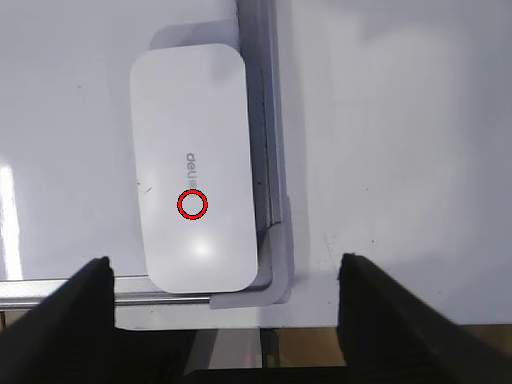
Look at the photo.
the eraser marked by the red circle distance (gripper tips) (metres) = 0.107
